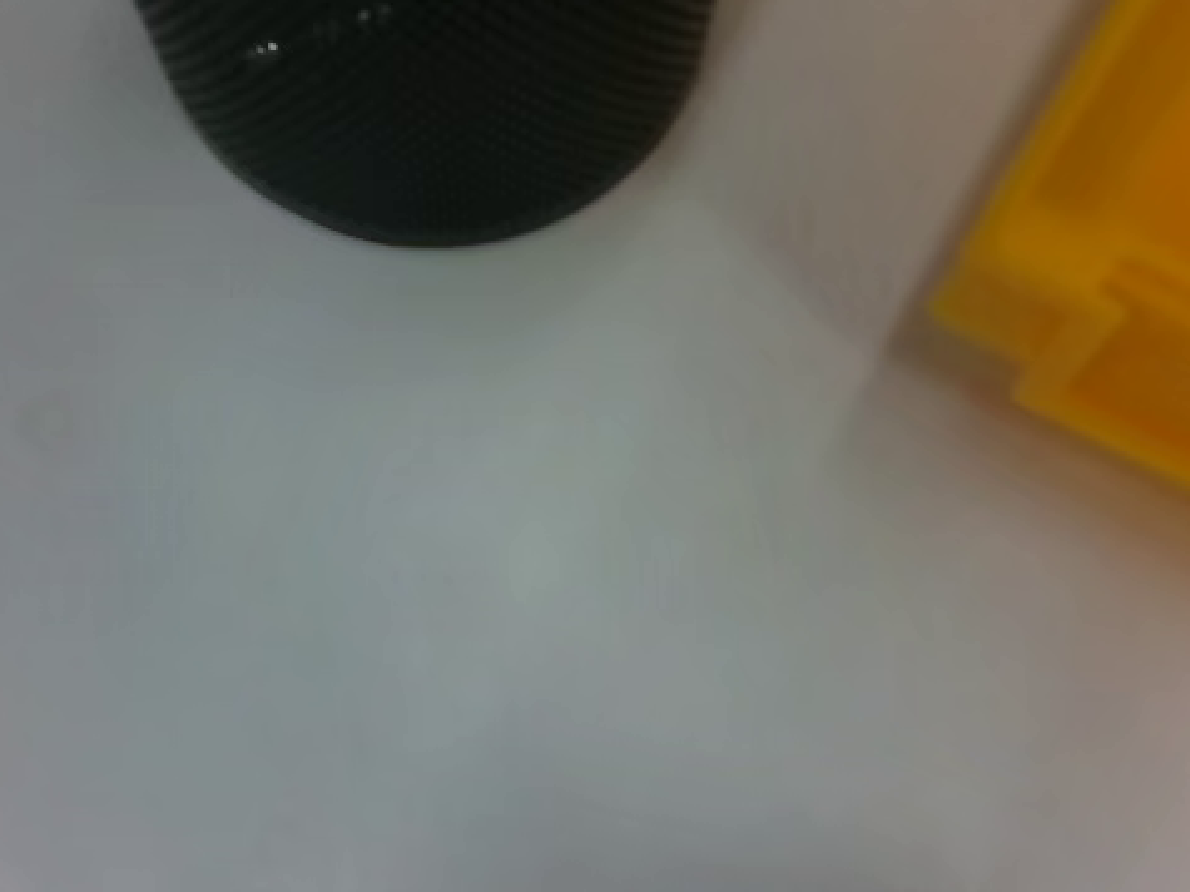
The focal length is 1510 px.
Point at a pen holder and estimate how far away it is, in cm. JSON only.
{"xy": [417, 71], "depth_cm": 16.3}
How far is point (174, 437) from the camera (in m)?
0.204
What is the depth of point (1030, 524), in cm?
20.6
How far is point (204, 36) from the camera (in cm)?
16.8
